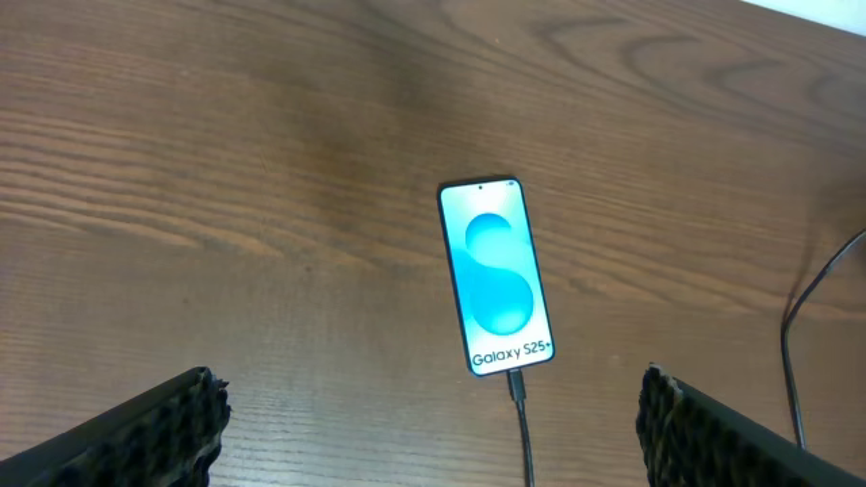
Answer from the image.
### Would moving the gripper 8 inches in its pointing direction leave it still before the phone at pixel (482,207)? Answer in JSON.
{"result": true}

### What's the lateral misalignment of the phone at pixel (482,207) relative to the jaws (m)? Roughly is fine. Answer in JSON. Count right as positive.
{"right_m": 0.04}

